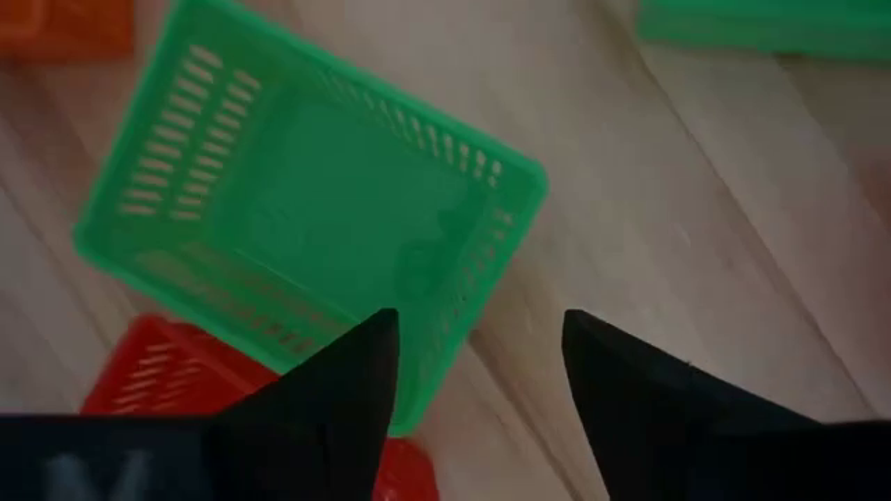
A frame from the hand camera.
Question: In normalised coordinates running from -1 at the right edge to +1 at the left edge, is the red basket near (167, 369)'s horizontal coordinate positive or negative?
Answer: positive

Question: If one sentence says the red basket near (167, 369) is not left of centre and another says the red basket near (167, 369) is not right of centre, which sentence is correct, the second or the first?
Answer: the second

